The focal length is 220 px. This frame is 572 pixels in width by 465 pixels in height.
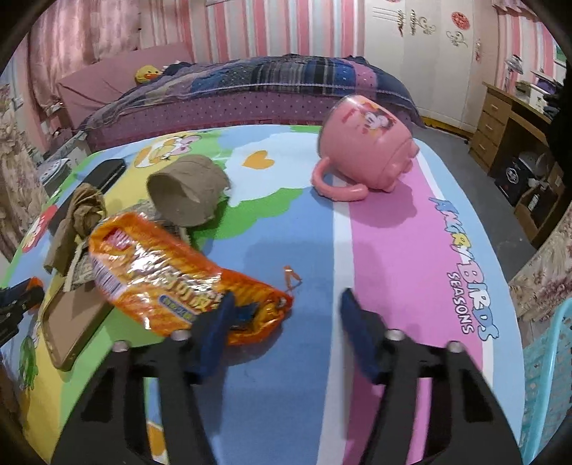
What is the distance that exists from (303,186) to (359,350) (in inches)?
6.02

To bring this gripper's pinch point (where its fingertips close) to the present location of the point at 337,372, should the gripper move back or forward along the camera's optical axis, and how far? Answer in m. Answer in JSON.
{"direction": "back", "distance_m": 0.033}

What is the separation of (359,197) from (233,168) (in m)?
0.132

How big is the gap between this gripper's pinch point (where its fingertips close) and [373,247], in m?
0.069

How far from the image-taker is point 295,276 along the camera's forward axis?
13.7cm

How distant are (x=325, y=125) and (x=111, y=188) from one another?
28.5 cm

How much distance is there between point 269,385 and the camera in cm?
9.4

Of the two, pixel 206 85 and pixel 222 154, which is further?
pixel 206 85

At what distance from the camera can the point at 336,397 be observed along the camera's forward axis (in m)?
0.087

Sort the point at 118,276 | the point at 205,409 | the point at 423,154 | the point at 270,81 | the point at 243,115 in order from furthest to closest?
the point at 243,115 → the point at 270,81 → the point at 423,154 → the point at 118,276 → the point at 205,409

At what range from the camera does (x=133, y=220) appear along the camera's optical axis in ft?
0.391

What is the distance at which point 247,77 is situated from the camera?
2.538ft

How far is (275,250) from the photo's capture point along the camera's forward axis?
152mm

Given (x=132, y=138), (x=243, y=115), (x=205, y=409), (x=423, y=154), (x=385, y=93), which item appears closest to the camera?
(x=205, y=409)

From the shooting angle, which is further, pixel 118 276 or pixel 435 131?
pixel 435 131

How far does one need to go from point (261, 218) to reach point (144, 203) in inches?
4.75

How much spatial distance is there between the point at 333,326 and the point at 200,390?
3.28 inches

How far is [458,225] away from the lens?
15.6 cm

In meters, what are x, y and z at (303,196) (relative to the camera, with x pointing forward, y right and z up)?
(0.190, 0.014, 0.033)

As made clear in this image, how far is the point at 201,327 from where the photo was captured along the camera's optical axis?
3.15 inches

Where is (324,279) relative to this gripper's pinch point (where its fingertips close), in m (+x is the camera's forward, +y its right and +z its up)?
(0.006, 0.022, 0.008)

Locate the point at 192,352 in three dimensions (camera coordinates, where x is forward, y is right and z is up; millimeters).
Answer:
(68, -35, -43)

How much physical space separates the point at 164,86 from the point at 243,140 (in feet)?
3.599

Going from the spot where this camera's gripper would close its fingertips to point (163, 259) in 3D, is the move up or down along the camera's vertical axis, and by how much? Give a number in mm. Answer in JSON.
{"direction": "up", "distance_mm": 22}

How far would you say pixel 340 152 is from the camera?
17.2cm

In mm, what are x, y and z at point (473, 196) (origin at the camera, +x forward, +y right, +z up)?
(987, 1157, 236)
